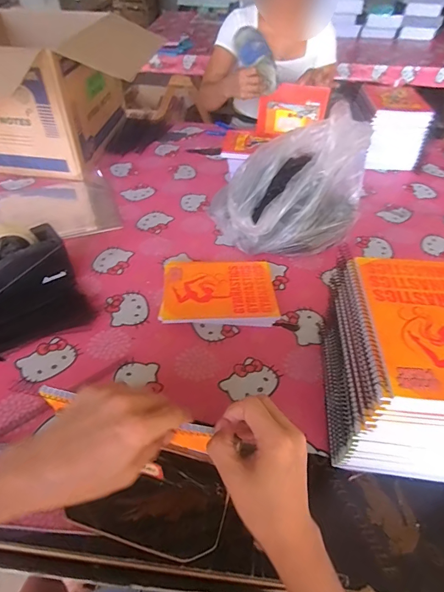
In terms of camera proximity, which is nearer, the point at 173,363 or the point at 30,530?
the point at 30,530

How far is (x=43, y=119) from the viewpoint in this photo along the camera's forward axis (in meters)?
0.90

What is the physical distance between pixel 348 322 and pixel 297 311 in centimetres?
24.4

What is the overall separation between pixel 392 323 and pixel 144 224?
62.6cm

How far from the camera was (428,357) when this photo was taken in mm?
368

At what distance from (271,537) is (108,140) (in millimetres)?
1144

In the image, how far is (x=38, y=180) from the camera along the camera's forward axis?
1.02m

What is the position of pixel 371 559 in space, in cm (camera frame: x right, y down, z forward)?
(16.8, 29.7, 41.8)

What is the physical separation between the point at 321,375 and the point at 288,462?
30.1 cm

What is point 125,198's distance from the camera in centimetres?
94.4

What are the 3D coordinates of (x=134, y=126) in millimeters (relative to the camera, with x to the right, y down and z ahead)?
(-296, -572, 1254)

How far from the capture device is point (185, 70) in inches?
83.17

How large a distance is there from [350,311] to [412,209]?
0.65m

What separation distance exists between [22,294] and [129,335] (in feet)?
0.71

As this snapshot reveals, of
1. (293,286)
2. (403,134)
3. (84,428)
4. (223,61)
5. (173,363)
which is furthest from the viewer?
(223,61)

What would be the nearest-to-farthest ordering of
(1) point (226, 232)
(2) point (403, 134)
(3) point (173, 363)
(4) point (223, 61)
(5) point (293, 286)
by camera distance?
1. (3) point (173, 363)
2. (5) point (293, 286)
3. (1) point (226, 232)
4. (2) point (403, 134)
5. (4) point (223, 61)

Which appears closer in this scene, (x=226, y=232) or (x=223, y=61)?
(x=226, y=232)

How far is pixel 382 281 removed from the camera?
17.47 inches

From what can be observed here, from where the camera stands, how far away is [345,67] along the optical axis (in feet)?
6.57

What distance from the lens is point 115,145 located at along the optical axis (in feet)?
3.74

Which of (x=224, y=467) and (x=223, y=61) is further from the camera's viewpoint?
(x=223, y=61)

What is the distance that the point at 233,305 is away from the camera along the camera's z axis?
661mm

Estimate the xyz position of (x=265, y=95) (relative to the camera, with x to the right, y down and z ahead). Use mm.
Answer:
(133, -611, 1131)
